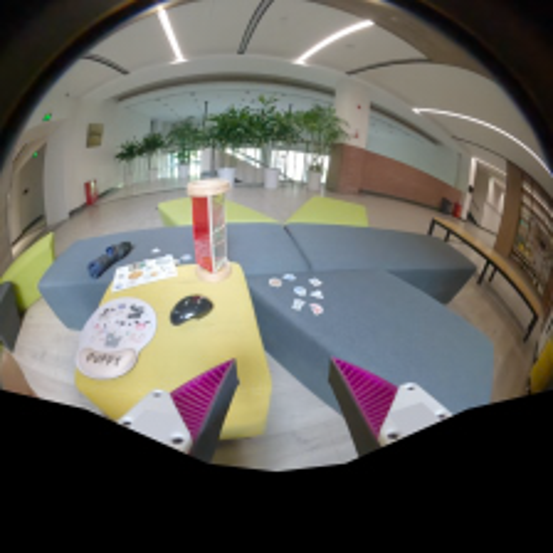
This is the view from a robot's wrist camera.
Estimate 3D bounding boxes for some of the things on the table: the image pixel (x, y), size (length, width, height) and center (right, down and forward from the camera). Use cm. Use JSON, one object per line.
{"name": "black computer mouse", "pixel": [191, 307], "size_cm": [9.7, 5.4, 2.5], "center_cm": [-19.0, 7.3, 44.5]}

